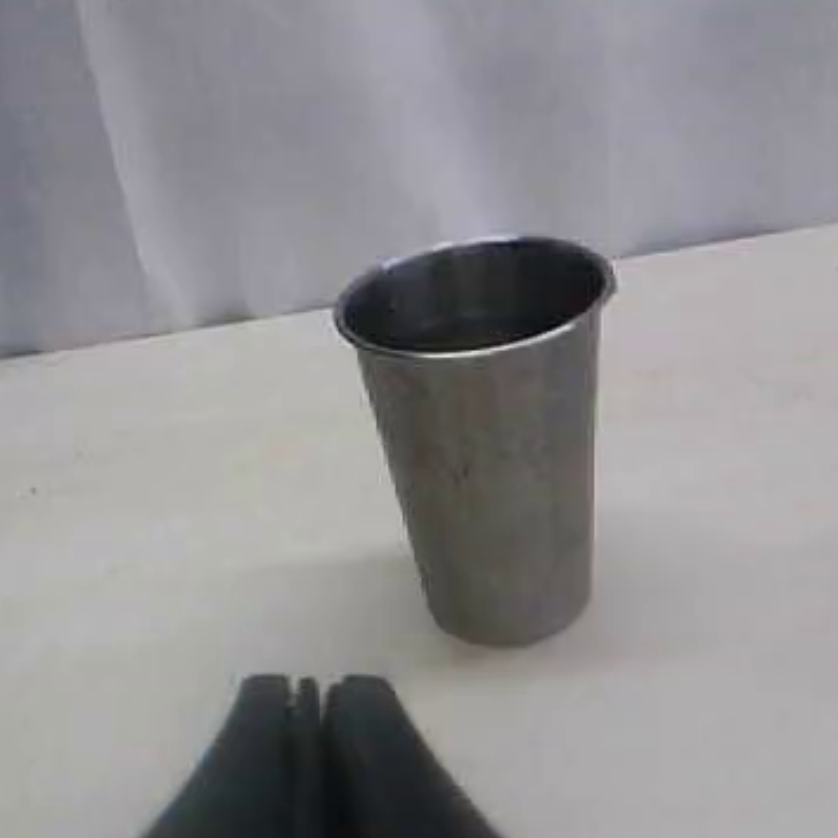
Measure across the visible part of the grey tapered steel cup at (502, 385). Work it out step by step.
True span ≈ 13.6 cm
Edges: (457, 245), (577, 614)
Span in pixels = √((577 − 457)² + (614 − 245)²) = 388 px
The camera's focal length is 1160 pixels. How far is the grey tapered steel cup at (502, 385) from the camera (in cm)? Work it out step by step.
Distance = focal length × true span / span in pixels = 1160 × 13.6 / 388 = 40.7 cm
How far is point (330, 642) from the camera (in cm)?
42.7
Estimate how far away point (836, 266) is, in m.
0.59
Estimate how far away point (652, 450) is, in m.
0.49
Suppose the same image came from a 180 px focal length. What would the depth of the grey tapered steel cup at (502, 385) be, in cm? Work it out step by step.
Distance = focal length × true span / span in pixels = 180 × 13.6 / 388 = 6.3 cm
